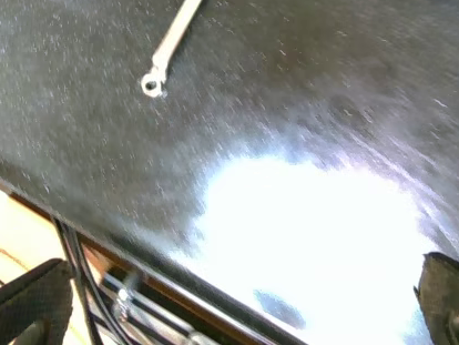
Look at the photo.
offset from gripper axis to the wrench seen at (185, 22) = Left by 51 millimetres and up by 34 millimetres.
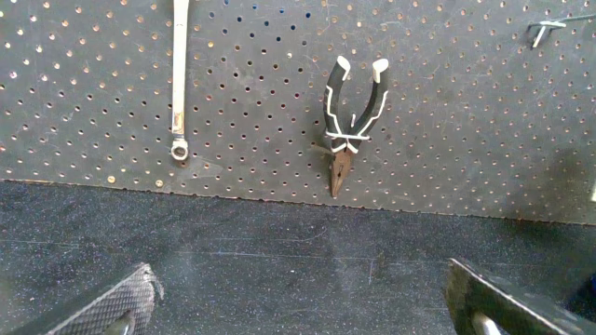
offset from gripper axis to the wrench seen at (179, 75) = Left by 122 millimetres and up by 24 millimetres.
